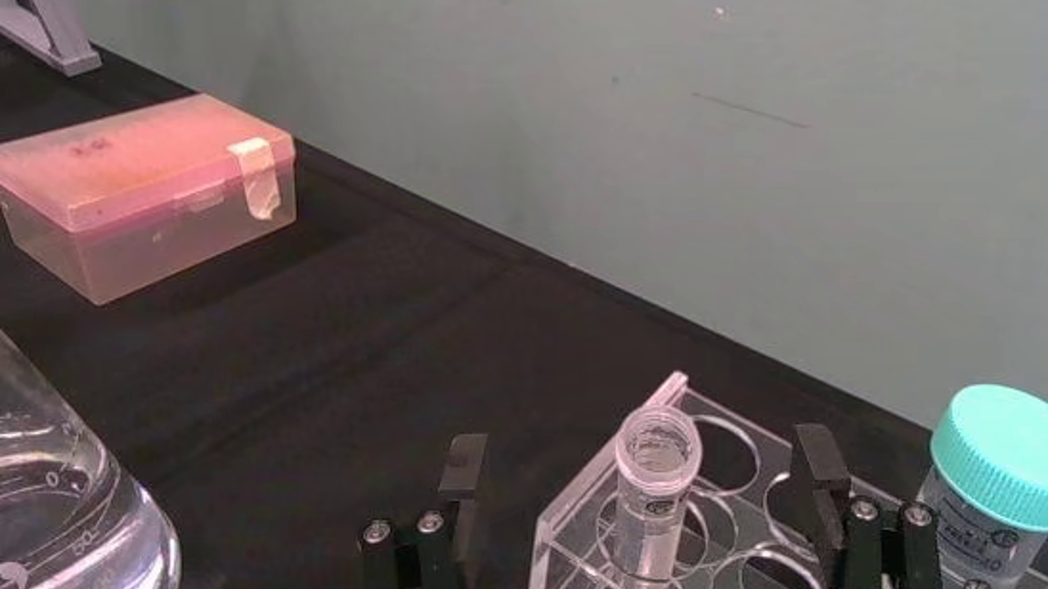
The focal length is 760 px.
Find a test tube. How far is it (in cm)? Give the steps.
Pixel: (656, 438)
Opposite edges: (619, 493), (686, 494)
Span in pixels = √((686 − 619)² + (494 − 493)²) = 67 px
Real span ≈ 1.5 cm
Depth = focal length × real span ÷ span in pixels = 760 × 1.5 ÷ 67 = 17.0 cm
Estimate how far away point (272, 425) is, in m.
0.31
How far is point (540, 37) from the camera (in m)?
0.82
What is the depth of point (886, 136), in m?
0.67
